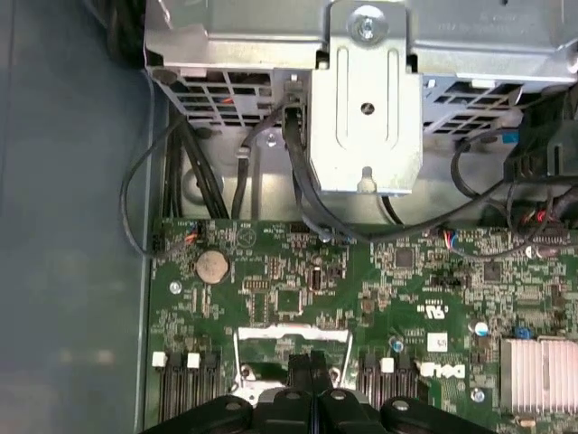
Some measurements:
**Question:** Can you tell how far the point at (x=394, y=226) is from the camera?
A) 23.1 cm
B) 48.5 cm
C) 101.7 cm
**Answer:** A) 23.1 cm

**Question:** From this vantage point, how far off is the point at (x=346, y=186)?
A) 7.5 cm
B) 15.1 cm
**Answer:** B) 15.1 cm

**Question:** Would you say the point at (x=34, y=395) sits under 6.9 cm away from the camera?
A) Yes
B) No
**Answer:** B) No

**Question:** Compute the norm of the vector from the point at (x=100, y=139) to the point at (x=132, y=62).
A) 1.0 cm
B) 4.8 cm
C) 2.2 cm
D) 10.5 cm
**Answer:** B) 4.8 cm

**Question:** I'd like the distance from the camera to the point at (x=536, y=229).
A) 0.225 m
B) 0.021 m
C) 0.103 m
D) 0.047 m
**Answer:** A) 0.225 m

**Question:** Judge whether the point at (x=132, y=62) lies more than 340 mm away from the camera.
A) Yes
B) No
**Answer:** B) No

